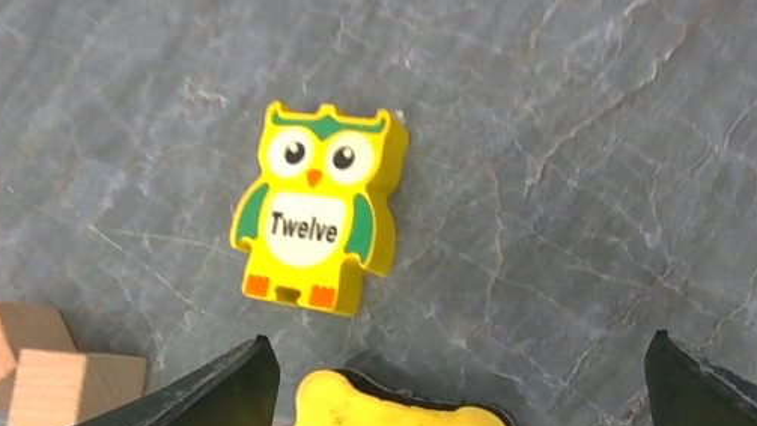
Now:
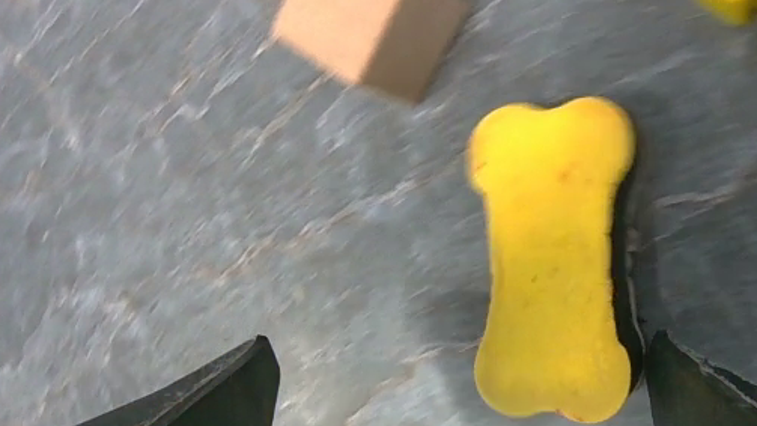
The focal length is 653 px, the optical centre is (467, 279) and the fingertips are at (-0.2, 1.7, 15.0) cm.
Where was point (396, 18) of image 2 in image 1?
[84, 391]
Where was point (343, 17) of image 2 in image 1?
[52, 403]
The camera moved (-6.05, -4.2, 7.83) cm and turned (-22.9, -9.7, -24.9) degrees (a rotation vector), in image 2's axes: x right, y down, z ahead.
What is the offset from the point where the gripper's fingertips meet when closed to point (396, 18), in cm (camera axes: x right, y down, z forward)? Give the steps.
Match in image 1: (84, 391)
Lens distortion: small
Corrected for the turn = (84, 391) rotated by (22.9, 9.7, 24.9) degrees = (246, -12)
Parallax in x = 246 - 396 = -150 px
Pixels from centre = 246 - 467 = -221 px
Depth = (focal length * move right - pixels from centre * move ahead) / parallax = (653 * (-6.05) - (-221) * 7.83) / (-150) = (-3950.65 - (-1730.43)) / (-150) = -2220.22 / (-150) = 14.8 cm
Right of the camera = (x - centre x) * depth / focal length = (396 - 467) * 14.8 / 653 = -1.6 cm
Down from the camera = (y - centre y) * depth / focal length = (18 - 279) * 14.8 / 653 = -5.9 cm
From the fingertips = (right, down, depth) - fingertips = (-1.6, -5.9, 14.8) - (-0.2, 1.7, 15.0) = (-1.4, -7.6, -0.2) cm
Would closing now pinch that exact spot? no
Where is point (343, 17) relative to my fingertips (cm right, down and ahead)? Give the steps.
Match in image 1: (52, 403)
Lens distortion: small
Corrected for the turn = (52, 403) rotated by (22.9, 9.7, 24.9) degrees = (216, -12)
Parallax in x = 216 - 343 = -127 px
Pixels from centre = 216 - 467 = -251 px
Depth = (focal length * move right - pixels from centre * move ahead) / parallax = (653 * (-6.05) - (-251) * 7.83) / (-127) = (-3950.65 - (-1965.33)) / (-127) = -1985.32 / (-127) = 15.6 cm
Right of the camera = (x - centre x) * depth / focal length = (343 - 467) * 15.6 / 653 = -3.0 cm
Down from the camera = (y - centre y) * depth / focal length = (17 - 279) * 15.6 / 653 = -6.3 cm
From the fingertips = (right, down, depth) - fingertips = (-3.0, -6.3, 15.6) - (-0.2, 1.7, 15.0) = (-2.8, -8.0, 0.6) cm
Would closing now pinch that exact spot? no
